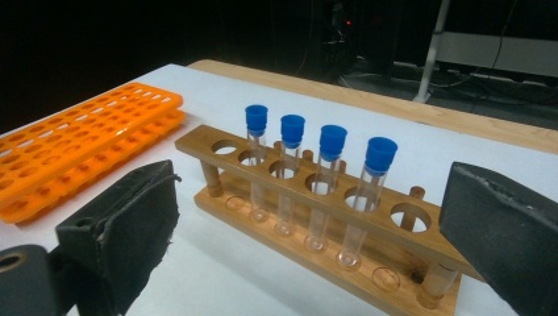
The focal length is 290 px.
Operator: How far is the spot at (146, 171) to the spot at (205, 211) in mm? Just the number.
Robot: 227
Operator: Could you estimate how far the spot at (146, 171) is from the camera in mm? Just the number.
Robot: 79
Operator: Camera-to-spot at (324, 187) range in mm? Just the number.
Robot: 193
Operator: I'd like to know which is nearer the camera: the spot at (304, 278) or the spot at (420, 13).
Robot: spot at (304, 278)
